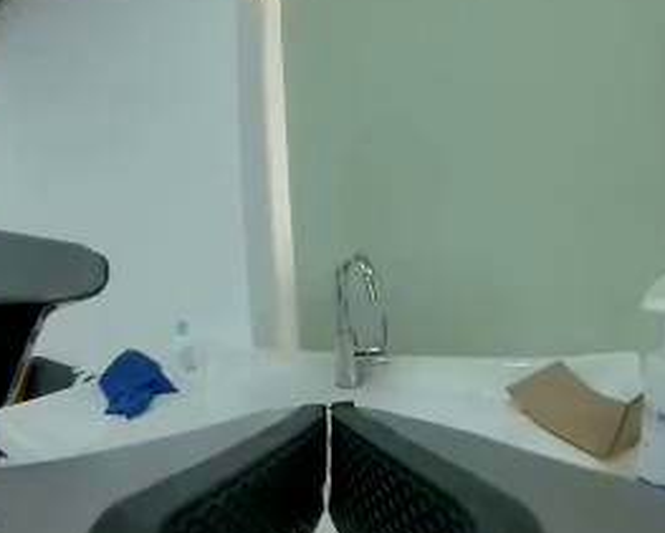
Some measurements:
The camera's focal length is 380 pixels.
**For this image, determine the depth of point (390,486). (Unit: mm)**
81

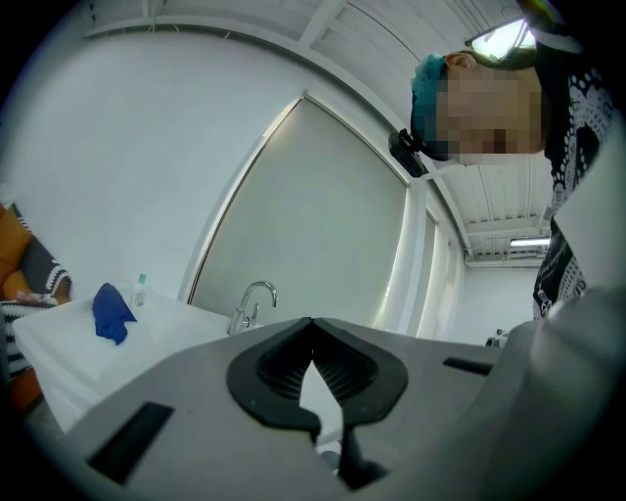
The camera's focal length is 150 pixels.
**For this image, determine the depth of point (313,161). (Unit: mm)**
1005

